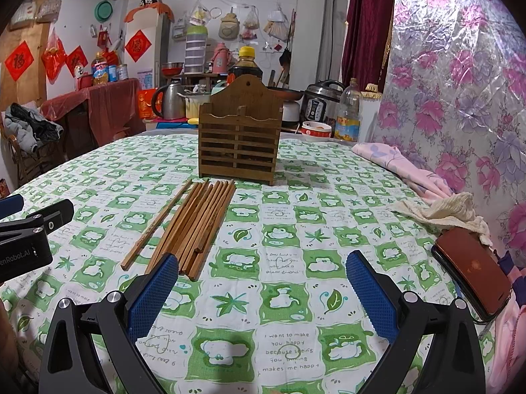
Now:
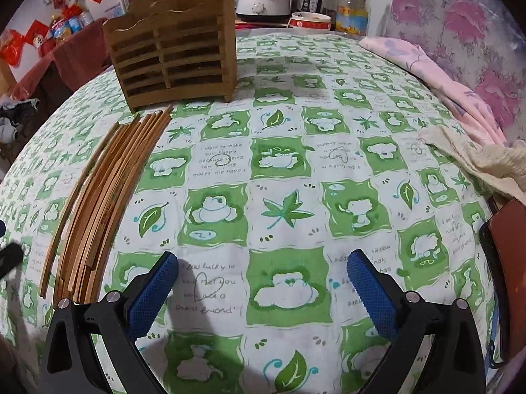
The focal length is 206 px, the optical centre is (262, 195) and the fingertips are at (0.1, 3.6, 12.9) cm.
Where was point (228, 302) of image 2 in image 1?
[295, 268]
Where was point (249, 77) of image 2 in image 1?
[281, 172]
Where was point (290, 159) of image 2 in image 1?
[315, 216]
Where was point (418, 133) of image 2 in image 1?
[386, 206]
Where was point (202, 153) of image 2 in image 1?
[265, 209]
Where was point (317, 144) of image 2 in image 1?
[327, 211]
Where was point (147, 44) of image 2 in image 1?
[228, 133]
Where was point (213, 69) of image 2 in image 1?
[266, 162]
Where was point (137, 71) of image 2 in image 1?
[215, 149]
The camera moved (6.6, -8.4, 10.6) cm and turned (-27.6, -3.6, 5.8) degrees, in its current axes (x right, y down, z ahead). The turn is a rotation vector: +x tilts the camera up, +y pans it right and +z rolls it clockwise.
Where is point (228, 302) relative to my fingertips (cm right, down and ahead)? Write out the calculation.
In image 1: (295, 268)
Lens distortion: noticeable, but triangulation still works here
With the camera's turn undone = (295, 268) rotated by (27.6, 3.6, -5.8) degrees = (309, 162)
Disparity in y = 162 − 302 = -140 px
Pixels from centre = 162 − 195 = -33 px
Depth = (focal length × move down − pixels from centre × move ahead) / disparity = (206 × (-8.4) − (-33) × 10.6) / (-140) = (-1730.4 − (-349.8)) / (-140) = -1380.6 / (-140) = 9.9 cm
Right of the camera ≈ -1.8 cm
Down from the camera ≈ 5.7 cm
Offset = (right, down, depth) − fingertips = (-1.8, 5.7, 9.9) − (0.1, 3.6, 12.9) = (-1.9, 2.1, -3.0) cm
Would closing now pinch that exact spot? maybe
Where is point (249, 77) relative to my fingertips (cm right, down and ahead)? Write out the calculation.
In image 1: (281, 172)
Lens distortion: noticeable, but triangulation still works here
With the camera's turn undone = (281, 172) rotated by (27.6, 3.6, -5.8) degrees = (291, 52)
Disparity in x = 291 − 249 = 42 px
Pixels from centre = 291 − 262 = 29 px
Depth = (focal length × move right − pixels from centre × move ahead) / disparity = (206 × 6.6 − 29 × 10.6) / 42 = (1359.6 − 307.4) / 42 = 1052.2 / 42 = 25.1 cm
Right of the camera ≈ -1.8 cm
Down from the camera ≈ -16.3 cm
Offset = (right, down, depth) − fingertips = (-1.8, -16.3, 25.1) − (0.1, 3.6, 12.9) = (-1.9, -19.9, 12.2) cm
Would closing now pinch that exact spot? no
